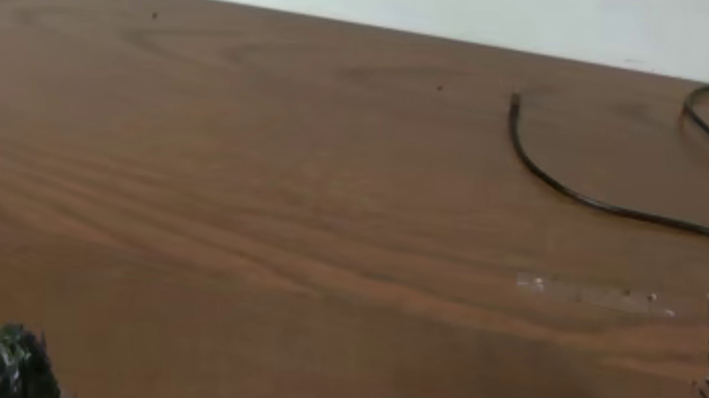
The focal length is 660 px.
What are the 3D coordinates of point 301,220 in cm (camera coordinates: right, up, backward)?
(-3.0, -1.2, -38.7)

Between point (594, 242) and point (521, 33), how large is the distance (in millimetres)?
266

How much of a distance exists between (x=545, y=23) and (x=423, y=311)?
0.348 meters

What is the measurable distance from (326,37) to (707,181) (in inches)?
13.04

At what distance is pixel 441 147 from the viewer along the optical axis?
46.0cm

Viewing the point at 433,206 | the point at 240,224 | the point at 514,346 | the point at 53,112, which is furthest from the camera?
the point at 53,112

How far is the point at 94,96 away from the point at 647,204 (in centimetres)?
39.1

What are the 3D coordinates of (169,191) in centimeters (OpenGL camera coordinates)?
(-11.1, 0.5, -40.0)

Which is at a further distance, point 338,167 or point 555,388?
point 338,167

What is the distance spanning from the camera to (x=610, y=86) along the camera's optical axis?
1.810ft

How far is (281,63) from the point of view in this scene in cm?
54.2

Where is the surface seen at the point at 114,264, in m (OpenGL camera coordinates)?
(-0.125, -0.034, -0.349)

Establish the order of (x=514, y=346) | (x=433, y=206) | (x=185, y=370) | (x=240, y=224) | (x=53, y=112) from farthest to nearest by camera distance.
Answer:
(x=53, y=112) → (x=433, y=206) → (x=240, y=224) → (x=514, y=346) → (x=185, y=370)

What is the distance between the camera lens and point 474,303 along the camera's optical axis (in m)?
0.344

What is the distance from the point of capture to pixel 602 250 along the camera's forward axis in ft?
1.259

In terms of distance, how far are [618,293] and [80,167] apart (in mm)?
326

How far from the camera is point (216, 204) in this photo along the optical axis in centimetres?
39.4

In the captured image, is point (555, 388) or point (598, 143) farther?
point (598, 143)

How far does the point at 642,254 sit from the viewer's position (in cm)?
38.3

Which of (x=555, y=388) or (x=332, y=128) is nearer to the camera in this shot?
(x=555, y=388)

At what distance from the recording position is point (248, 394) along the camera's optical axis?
29.3cm

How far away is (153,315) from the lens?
12.75 inches

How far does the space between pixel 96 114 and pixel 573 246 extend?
1.084 feet
